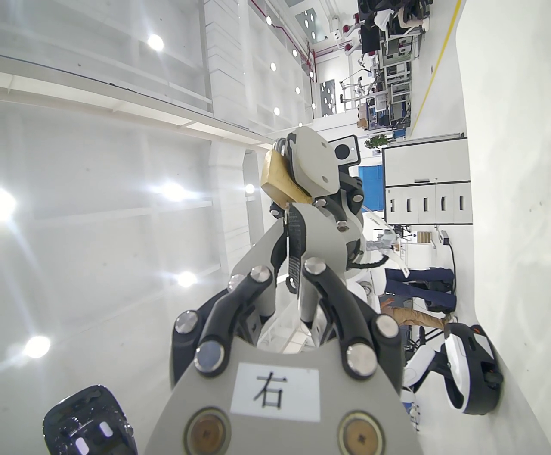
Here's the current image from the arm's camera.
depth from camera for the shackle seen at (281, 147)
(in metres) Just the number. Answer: 0.14
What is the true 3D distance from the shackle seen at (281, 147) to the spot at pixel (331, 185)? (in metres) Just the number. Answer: 0.05
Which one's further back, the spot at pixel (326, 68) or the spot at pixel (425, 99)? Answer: spot at pixel (326, 68)
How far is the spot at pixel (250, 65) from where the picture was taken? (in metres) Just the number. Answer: 5.55
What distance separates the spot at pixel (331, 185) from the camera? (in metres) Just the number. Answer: 0.15
